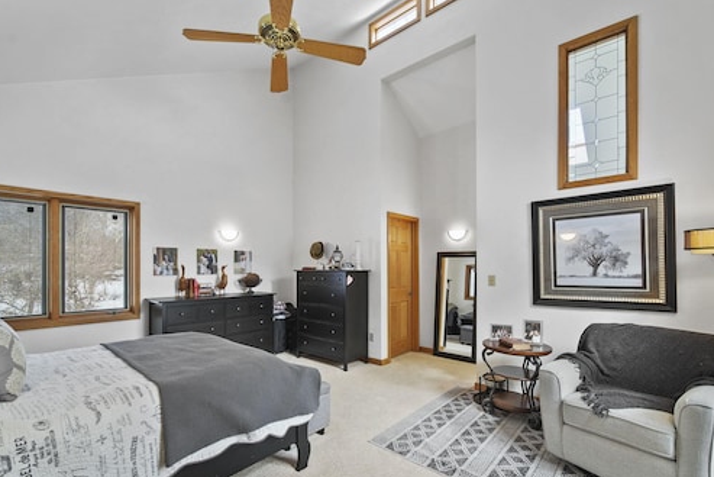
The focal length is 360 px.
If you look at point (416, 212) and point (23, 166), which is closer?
point (23, 166)

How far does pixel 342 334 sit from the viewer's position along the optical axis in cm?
458

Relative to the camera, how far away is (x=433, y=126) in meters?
5.53

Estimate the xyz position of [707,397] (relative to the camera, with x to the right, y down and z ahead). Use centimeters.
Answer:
(185, 84, 186)

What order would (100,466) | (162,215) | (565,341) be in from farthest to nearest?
(162,215) > (565,341) > (100,466)

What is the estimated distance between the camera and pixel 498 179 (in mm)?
3830

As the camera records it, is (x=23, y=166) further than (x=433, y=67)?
No

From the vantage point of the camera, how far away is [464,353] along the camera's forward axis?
495 cm

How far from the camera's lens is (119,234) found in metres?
4.21

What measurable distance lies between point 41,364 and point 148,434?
1.11 meters

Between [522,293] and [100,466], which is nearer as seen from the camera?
[100,466]

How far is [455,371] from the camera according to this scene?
4.40m

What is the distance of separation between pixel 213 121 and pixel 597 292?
16.2 feet

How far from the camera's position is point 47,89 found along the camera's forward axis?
144 inches

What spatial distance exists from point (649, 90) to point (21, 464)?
14.9 ft

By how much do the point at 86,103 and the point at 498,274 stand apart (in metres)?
4.73

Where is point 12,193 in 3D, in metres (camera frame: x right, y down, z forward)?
(-3.25, -0.41, 3.41)

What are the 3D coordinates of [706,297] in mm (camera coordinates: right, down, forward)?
(2614, 453, 2688)

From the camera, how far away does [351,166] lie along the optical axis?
5.27 meters

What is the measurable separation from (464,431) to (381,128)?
378 centimetres

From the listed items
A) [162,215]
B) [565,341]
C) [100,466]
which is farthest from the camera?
[162,215]

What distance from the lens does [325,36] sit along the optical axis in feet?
17.4

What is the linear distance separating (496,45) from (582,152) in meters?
1.50
